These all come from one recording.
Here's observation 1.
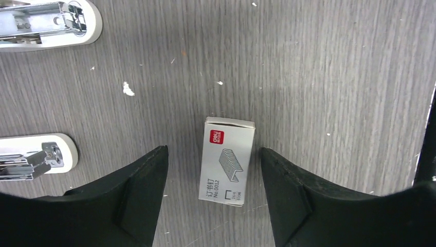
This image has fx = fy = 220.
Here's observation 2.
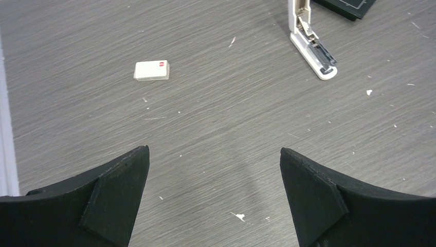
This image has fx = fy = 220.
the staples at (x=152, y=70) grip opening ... 34 mm
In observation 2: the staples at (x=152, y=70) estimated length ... 61 mm
